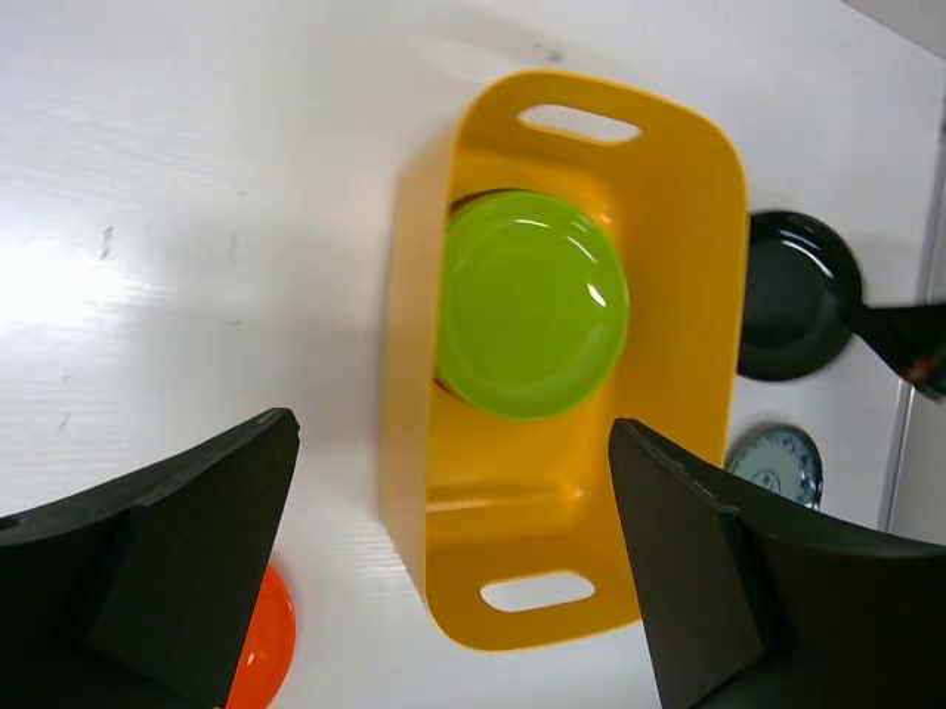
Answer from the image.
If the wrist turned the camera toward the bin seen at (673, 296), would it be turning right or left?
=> right
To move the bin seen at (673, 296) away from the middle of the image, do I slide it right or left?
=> right
